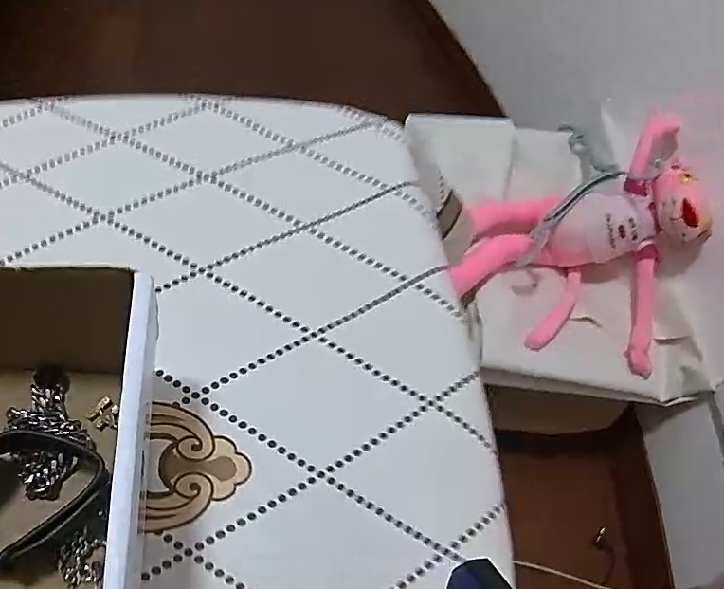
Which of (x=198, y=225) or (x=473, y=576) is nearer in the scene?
(x=473, y=576)

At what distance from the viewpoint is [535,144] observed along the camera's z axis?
0.83m

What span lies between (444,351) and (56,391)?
0.595 ft

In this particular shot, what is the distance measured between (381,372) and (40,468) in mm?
156

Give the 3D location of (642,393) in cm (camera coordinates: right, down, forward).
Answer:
(35.1, 10.1, 65.6)

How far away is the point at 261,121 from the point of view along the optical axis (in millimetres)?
357

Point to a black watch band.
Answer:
[9, 500]

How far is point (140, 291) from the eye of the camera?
0.590 ft

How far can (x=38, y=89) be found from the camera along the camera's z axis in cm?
99.8

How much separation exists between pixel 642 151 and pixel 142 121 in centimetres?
62.0

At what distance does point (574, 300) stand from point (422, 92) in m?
0.73

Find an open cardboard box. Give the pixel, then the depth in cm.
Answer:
(135,415), 15.5 cm

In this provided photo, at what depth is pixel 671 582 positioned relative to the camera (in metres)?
0.65

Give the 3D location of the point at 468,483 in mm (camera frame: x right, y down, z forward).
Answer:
(50, 81, 249)

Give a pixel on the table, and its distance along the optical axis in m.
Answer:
(301, 415), 0.246 m

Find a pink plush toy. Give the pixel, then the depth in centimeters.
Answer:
(614, 225), 68.2 centimeters

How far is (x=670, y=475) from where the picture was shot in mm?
695

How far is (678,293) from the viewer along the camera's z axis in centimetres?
68.4

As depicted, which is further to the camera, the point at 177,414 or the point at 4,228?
the point at 4,228

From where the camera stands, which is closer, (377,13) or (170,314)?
(170,314)

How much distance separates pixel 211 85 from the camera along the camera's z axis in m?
1.11
